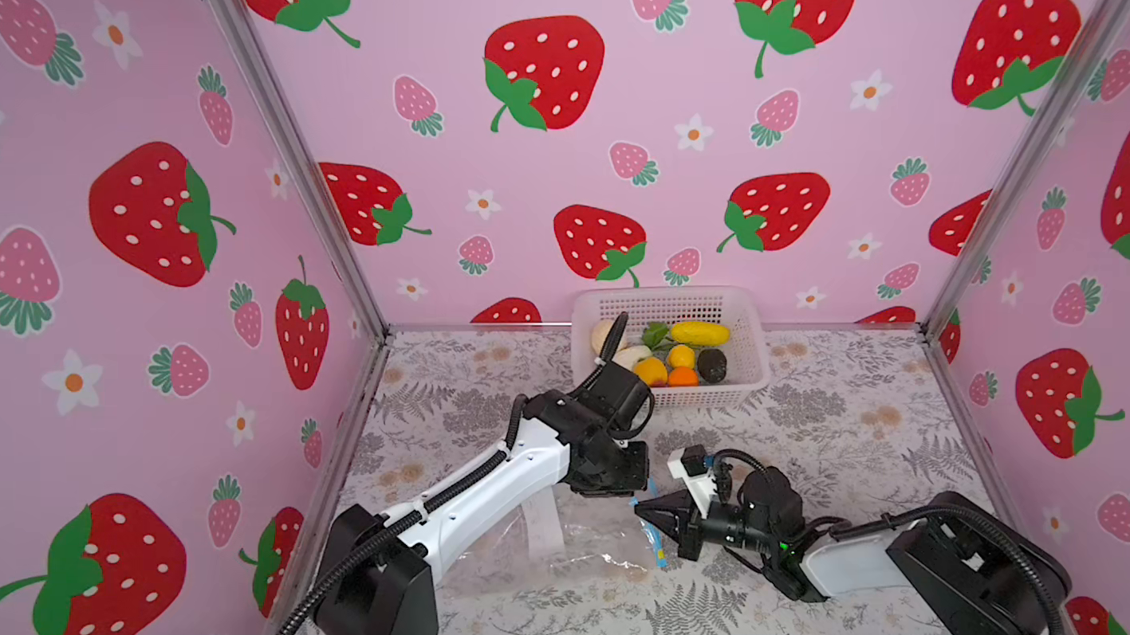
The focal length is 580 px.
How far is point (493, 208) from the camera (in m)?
1.066
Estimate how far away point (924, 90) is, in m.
0.906
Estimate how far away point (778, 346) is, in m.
1.215
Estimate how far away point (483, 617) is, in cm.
86.4
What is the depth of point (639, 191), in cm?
104.0
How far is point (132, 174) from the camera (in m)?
0.659
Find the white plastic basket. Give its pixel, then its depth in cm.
(738, 307), 115.0 cm
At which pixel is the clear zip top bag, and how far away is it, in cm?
(584, 542), 93.8 cm
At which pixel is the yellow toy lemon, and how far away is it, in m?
(681, 357), 1.130 m
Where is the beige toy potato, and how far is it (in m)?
(599, 332), 1.158 m
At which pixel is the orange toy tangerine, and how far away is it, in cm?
(681, 375), 111.0 cm
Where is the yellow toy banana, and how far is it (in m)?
(693, 333), 1.168 m
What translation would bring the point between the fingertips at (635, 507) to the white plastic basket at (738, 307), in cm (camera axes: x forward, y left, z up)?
31.5, -21.0, 32.8
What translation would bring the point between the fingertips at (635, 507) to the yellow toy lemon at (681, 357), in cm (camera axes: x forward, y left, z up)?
29.5, -9.5, 22.9
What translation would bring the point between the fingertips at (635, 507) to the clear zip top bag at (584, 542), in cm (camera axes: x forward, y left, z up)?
10.3, 8.1, -7.7
